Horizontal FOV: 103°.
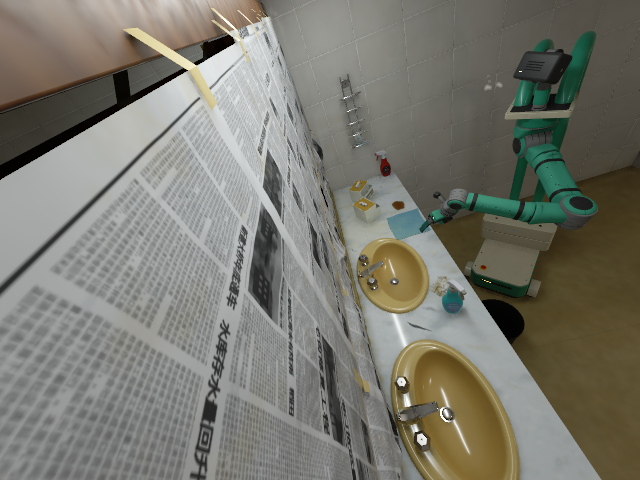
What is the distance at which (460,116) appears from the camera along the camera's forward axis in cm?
193.9

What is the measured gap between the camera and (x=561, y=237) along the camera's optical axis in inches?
83.71

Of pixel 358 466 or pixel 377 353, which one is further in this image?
pixel 377 353

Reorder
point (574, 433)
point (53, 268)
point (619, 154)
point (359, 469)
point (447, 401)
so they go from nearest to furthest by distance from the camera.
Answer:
point (53, 268), point (359, 469), point (447, 401), point (574, 433), point (619, 154)

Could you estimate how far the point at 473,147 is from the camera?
212.0 cm

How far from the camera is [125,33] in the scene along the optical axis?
179 millimetres

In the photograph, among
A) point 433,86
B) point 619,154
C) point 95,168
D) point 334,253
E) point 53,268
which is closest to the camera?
point 53,268

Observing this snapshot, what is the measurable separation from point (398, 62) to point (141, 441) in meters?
2.089

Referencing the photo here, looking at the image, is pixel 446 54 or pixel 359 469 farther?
pixel 446 54

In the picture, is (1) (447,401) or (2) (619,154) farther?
(2) (619,154)

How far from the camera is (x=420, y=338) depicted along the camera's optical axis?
116.5 centimetres

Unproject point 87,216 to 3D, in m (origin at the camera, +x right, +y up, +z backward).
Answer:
(-0.081, 0.008, -0.088)

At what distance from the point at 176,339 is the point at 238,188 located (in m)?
0.143

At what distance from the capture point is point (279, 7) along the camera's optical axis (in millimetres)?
1435

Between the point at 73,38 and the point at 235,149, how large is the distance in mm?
122

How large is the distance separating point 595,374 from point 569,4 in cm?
223.4

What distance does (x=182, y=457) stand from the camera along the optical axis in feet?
0.311

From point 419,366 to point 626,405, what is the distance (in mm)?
1280

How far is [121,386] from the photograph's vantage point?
3.25 inches

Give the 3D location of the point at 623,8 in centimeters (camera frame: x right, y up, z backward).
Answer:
(190.8, 145.5, -159.1)

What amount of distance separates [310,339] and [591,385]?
208.5 cm

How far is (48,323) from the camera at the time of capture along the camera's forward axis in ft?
0.229

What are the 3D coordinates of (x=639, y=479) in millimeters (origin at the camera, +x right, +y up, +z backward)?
(1498, -1123, -1187)
